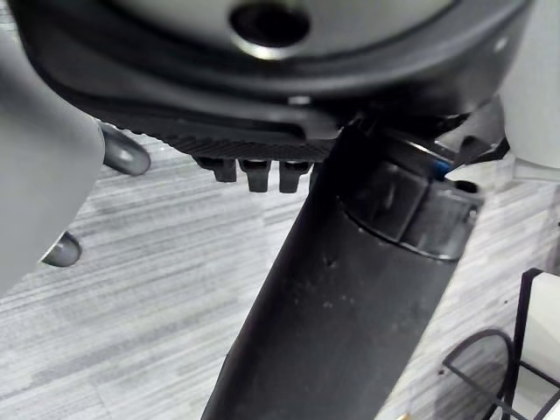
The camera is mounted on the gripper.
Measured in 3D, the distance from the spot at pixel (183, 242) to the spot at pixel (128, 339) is 27 centimetres.
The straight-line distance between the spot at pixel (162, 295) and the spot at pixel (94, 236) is 20 centimetres.
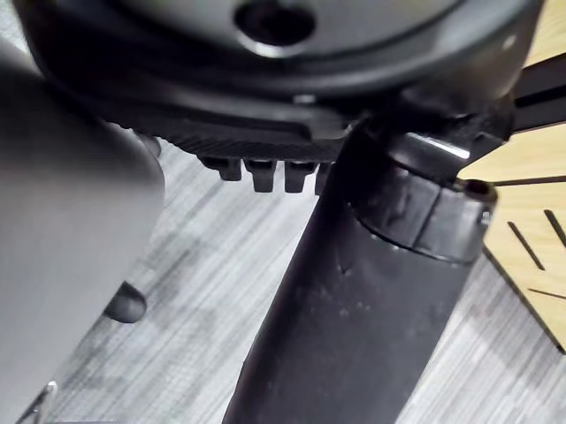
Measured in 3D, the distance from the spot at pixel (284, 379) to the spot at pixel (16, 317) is 10 centimetres.
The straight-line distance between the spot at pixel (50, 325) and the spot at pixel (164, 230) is 50 centimetres.
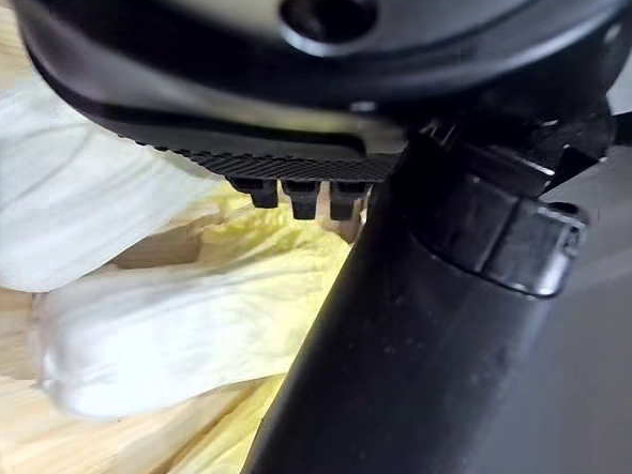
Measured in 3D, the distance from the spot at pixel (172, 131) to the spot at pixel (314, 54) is 3 centimetres.
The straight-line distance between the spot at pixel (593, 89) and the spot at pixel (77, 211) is 15 centimetres.
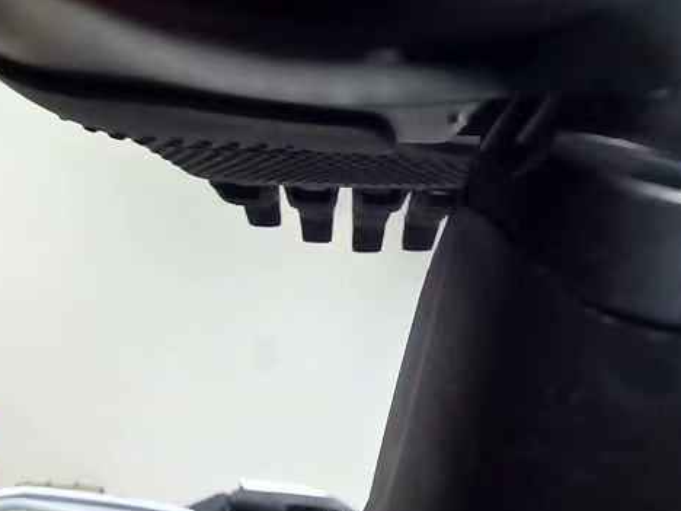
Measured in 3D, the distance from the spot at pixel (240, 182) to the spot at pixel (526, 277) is 7 centimetres.
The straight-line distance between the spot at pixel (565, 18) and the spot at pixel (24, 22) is 5 centimetres.
